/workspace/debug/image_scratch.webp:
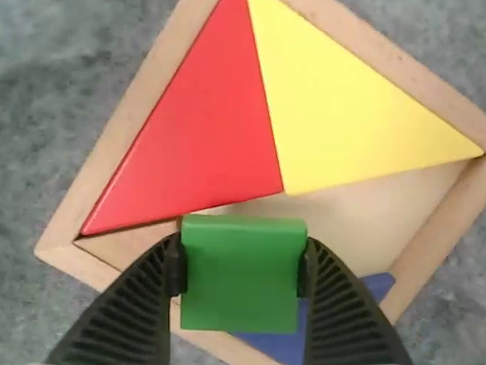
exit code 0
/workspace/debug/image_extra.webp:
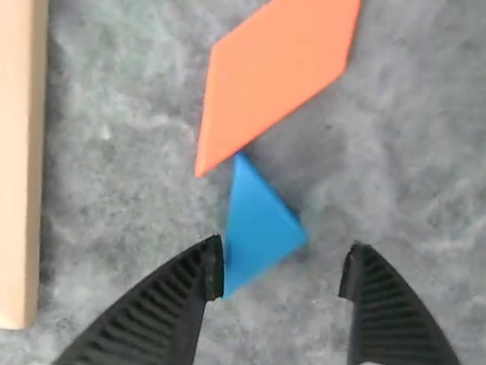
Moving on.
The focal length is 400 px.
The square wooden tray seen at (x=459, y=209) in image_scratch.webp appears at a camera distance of 13.6 cm.
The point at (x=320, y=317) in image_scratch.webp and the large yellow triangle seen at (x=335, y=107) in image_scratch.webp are 6.8 cm apart.
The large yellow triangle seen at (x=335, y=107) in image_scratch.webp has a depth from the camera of 12.8 cm.
